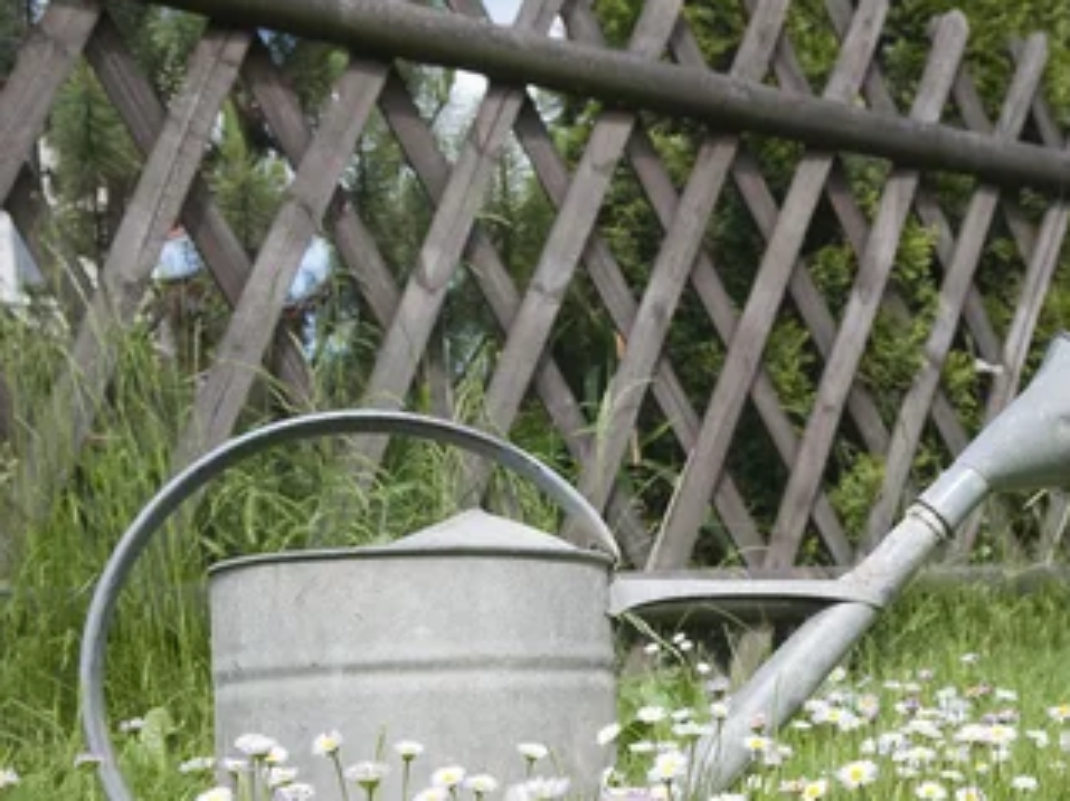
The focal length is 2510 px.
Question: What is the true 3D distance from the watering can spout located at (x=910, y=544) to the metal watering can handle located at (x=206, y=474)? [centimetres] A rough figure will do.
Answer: about 52 cm

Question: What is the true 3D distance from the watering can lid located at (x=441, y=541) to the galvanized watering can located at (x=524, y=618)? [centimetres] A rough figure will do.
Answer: about 7 cm

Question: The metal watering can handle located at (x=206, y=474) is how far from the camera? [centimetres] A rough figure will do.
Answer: about 160 cm

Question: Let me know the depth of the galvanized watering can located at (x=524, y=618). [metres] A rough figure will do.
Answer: about 1.60 m

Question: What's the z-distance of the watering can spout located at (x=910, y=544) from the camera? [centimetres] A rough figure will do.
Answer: about 183 cm

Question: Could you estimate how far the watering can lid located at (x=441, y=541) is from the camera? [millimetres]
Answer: about 1598 mm

